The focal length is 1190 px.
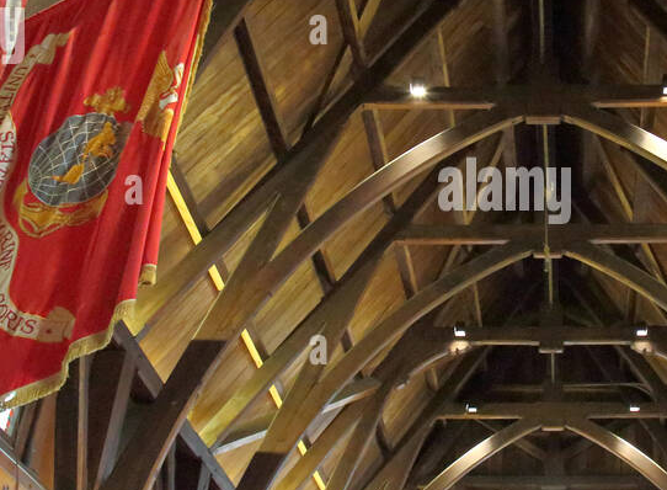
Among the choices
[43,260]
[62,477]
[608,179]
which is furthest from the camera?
[608,179]

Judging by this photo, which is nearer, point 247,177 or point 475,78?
point 247,177

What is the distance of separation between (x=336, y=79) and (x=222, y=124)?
175 centimetres

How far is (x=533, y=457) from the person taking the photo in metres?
21.2

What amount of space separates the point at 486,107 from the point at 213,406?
4.75 m

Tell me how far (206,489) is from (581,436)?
29.4 ft

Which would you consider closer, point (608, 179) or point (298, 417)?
point (298, 417)

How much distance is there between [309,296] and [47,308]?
9039 mm

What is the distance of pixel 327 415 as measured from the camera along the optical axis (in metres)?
17.2

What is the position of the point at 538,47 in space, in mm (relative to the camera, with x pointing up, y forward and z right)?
(2204, 13129, 2277)

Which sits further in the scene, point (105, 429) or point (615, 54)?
point (615, 54)

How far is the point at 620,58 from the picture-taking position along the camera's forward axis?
15.2 metres

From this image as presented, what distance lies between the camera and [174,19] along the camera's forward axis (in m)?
6.69

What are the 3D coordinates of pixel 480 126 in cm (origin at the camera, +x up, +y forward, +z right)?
(126, 1256, 156)

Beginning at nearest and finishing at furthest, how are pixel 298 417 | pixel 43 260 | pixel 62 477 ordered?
pixel 43 260
pixel 62 477
pixel 298 417

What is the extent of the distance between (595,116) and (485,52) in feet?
11.0

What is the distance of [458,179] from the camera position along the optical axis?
15896mm

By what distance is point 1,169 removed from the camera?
628 centimetres

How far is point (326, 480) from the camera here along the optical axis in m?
18.3

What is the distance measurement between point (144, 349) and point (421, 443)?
8.02 m

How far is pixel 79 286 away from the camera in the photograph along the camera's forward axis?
6028 mm

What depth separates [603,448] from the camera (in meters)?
20.4

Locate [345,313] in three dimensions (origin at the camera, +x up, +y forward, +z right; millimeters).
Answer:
(-806, 14192, 150)
